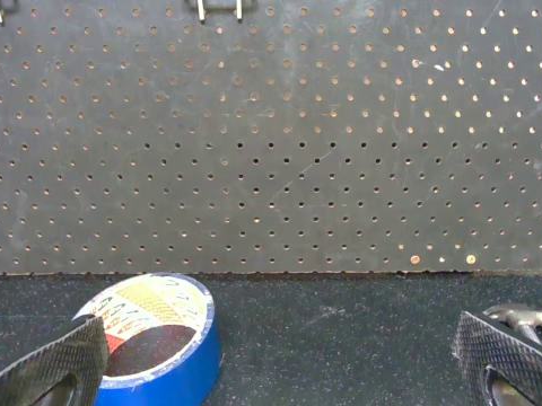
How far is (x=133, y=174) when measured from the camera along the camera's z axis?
1.043ft

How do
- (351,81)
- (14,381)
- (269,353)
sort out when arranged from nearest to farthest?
(14,381), (269,353), (351,81)

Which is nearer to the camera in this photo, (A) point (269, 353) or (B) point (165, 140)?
(A) point (269, 353)

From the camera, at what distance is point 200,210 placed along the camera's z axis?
0.32 metres

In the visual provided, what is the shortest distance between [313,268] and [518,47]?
0.24 metres

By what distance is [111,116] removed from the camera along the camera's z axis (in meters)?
0.30

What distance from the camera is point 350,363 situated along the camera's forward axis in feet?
0.83

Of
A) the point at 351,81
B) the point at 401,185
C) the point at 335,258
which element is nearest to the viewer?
the point at 351,81

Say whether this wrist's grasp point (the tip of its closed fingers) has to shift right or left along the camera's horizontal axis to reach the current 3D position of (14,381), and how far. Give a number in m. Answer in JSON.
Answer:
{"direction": "left", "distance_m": 0.049}

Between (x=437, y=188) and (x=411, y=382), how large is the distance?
0.16 meters

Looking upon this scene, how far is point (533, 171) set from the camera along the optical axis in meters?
0.30

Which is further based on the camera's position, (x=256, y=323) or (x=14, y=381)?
(x=256, y=323)

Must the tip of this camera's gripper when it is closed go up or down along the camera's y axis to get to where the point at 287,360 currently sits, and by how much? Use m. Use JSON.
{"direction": "down", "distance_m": 0.080}

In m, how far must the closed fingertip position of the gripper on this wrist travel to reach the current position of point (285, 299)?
0.22

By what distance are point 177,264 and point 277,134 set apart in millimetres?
148

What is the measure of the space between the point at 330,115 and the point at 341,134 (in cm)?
1.8

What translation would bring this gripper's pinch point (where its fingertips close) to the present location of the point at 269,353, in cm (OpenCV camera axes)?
(-0.4, 7.7, 16.5)

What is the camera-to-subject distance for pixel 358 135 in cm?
30.0

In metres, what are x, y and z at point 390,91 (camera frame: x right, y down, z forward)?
(0.094, -0.088, 0.290)

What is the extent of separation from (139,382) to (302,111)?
0.717ft

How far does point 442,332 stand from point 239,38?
0.893 feet

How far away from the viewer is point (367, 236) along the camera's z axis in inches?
12.74

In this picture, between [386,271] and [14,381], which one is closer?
[14,381]

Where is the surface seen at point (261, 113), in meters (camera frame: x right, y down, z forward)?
(-0.008, -0.072, 0.299)

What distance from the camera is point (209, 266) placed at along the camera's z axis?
33.8 centimetres

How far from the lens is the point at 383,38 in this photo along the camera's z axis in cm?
28.0

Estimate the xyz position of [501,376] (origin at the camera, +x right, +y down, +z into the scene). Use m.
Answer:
(0.049, 0.037, 0.077)
